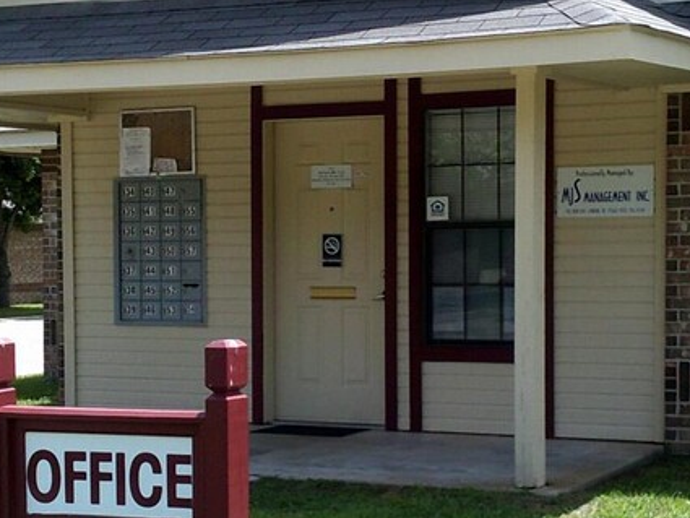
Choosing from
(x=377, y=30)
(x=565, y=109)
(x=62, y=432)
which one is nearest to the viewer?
(x=62, y=432)

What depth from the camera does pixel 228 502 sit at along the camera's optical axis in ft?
20.3

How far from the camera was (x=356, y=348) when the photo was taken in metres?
12.1

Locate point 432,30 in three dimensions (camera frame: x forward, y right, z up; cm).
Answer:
(915, 53, 138)

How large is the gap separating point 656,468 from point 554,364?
135 cm

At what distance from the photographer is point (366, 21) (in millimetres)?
9743

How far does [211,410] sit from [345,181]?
6040 millimetres

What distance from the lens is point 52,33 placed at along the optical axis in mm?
11043

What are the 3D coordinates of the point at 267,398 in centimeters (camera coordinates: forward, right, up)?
(1235, -63, -114)

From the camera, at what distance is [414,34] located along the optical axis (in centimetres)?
913

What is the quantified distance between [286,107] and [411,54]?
3385mm

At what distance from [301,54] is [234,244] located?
136 inches

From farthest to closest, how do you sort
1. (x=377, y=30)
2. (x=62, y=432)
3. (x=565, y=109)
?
(x=565, y=109) → (x=377, y=30) → (x=62, y=432)

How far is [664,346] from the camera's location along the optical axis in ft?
35.4

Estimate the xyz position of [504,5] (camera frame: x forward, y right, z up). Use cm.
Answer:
(942, 99, 157)

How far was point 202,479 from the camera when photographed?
20.5 ft

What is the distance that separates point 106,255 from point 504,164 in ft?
12.1

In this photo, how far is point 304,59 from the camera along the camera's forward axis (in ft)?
30.5

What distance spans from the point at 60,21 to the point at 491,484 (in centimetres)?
480

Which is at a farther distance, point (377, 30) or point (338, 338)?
point (338, 338)

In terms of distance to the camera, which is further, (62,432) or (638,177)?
(638,177)

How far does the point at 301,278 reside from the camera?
12312 mm
